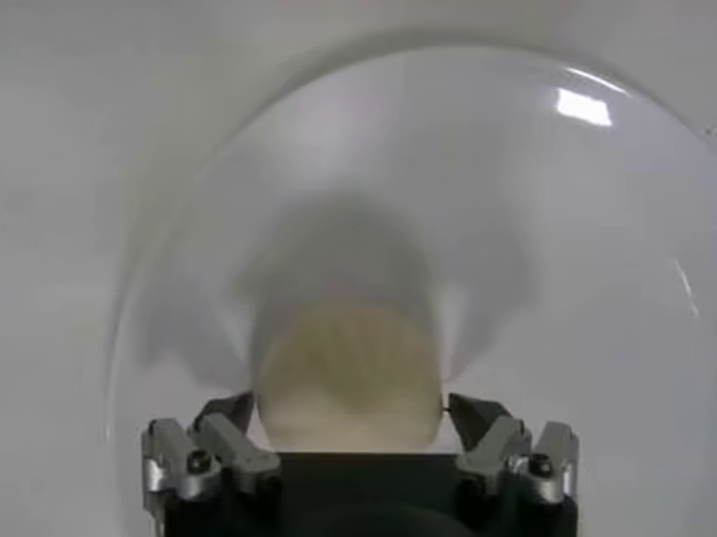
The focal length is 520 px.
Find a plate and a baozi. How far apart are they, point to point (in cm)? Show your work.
Plate: at (528, 228), depth ~ 24.4 cm
Baozi: at (346, 359), depth ~ 24.8 cm
Offset across the image ~ 10.6 cm
Depth offset = 24.8 - 24.4 = 0.4 cm
Straight-line distance = sqrt(offset across the image**2 + depth offset**2) = sqrt(10.6**2 + 0.4**2) = 10.6 cm
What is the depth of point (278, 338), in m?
0.23
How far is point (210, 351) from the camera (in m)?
0.23
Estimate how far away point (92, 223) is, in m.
0.24
